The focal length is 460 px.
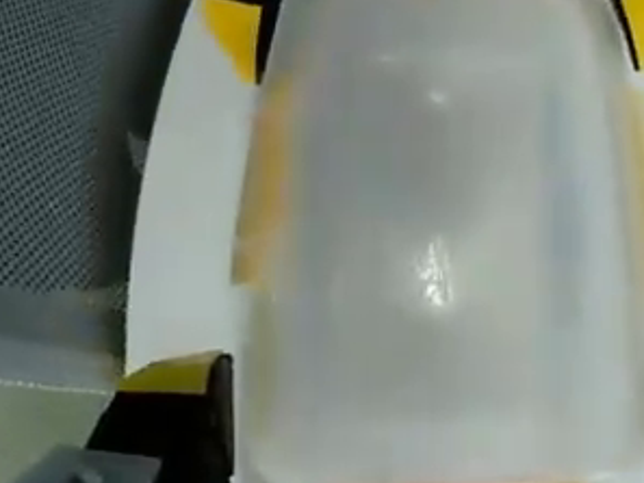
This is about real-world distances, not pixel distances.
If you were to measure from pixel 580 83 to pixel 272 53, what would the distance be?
0.500 ft

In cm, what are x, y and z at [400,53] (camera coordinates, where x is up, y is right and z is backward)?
(8.8, 3.4, -20.1)

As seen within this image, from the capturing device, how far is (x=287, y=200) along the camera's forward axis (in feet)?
0.64

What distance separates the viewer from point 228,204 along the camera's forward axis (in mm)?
203

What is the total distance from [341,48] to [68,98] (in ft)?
0.49

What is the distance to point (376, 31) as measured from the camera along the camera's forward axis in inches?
8.12

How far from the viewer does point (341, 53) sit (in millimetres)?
207

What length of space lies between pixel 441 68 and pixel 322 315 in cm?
12.2

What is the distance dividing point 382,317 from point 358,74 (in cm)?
10.9

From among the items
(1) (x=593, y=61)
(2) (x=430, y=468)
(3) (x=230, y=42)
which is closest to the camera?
(3) (x=230, y=42)

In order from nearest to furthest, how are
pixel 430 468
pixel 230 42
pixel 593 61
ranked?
pixel 230 42 < pixel 430 468 < pixel 593 61

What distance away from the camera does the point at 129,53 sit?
0.24 m

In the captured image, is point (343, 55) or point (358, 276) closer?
point (358, 276)

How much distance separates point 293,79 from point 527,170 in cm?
11.6

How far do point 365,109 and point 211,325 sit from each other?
0.382 ft

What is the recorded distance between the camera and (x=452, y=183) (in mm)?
184

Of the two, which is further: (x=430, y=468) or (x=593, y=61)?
(x=593, y=61)

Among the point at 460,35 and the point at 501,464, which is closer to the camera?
the point at 501,464

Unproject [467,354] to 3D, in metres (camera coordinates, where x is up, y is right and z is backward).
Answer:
(-0.045, 0.054, -0.170)

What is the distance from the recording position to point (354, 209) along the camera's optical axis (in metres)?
0.19

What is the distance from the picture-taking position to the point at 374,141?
19.4cm

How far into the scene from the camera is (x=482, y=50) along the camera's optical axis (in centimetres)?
19.4

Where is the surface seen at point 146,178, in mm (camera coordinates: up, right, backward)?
(27, -88, -215)
